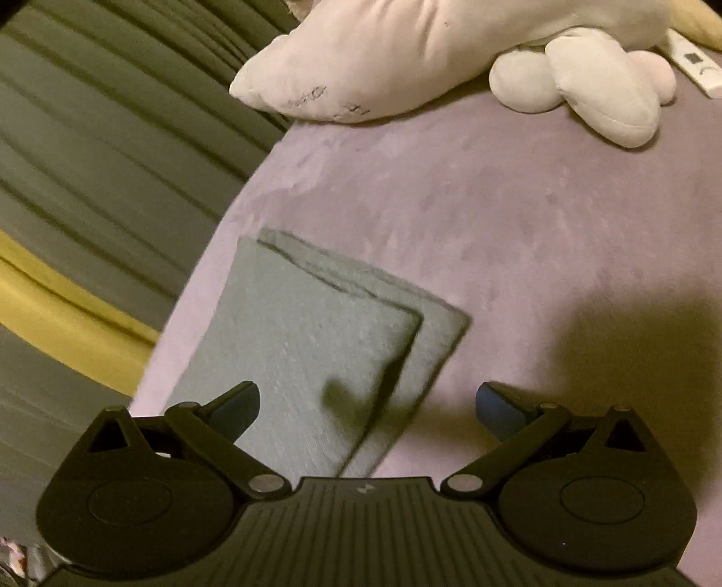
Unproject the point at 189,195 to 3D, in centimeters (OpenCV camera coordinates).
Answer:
(-63.5, -39.3, 102.4)

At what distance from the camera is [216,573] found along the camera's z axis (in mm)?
33

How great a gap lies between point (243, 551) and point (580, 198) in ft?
0.613

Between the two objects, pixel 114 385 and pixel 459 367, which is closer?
pixel 459 367

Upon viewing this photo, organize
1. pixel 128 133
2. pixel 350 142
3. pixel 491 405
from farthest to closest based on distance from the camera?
pixel 128 133 → pixel 350 142 → pixel 491 405

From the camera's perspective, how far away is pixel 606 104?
11.3cm

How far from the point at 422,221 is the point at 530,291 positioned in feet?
0.292

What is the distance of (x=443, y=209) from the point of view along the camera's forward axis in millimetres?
196

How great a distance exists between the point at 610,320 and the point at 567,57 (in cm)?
14.4

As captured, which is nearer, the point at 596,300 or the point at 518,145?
the point at 596,300

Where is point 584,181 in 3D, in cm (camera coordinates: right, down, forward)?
(11.5, -6.6, 14.1)

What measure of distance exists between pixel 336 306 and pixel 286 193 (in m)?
0.219

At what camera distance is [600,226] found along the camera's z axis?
0.415 feet

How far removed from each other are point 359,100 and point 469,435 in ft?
0.940

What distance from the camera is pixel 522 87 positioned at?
0.566 ft

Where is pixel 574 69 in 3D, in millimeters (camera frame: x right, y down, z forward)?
(112, -127, 119)

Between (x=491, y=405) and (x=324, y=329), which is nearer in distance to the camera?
(x=491, y=405)

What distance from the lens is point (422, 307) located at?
0.559 feet

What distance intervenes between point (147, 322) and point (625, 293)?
4.325 feet

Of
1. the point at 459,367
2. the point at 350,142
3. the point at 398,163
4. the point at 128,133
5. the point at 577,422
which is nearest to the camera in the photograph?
the point at 577,422

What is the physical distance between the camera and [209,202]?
42.50 inches

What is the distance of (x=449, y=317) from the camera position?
0.158 meters

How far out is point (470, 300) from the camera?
15.6 cm
